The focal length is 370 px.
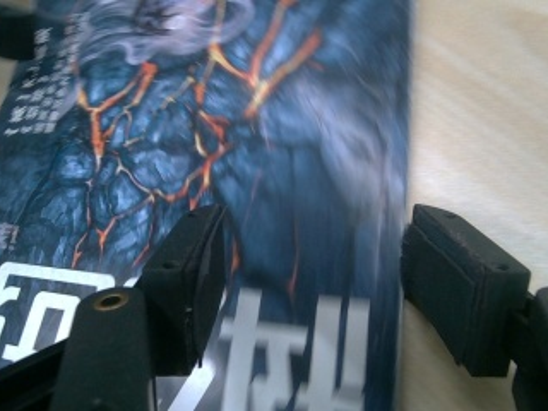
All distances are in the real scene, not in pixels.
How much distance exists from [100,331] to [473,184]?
0.332 feet

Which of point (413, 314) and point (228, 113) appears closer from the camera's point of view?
point (413, 314)

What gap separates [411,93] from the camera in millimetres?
101

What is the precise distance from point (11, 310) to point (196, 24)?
0.120 metres

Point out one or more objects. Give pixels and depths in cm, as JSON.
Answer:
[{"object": "magazine", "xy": [202, 154], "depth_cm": 11.5}]

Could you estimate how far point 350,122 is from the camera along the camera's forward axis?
3.86 inches

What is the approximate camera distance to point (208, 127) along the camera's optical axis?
0.120 metres

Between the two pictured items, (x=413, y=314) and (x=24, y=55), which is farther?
(x=24, y=55)

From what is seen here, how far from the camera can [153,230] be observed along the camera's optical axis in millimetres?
112

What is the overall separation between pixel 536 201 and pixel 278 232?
0.234ft

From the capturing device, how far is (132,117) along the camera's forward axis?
0.460 ft

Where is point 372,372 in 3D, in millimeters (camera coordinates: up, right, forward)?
(-37, 22, 82)

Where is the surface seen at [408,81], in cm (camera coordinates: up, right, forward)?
(3.4, 3.7, 10.2)

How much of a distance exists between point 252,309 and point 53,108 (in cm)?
13.2

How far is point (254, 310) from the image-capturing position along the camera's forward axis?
0.299 ft

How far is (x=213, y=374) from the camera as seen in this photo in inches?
3.50

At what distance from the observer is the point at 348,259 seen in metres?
0.090

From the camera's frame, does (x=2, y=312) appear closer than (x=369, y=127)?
No
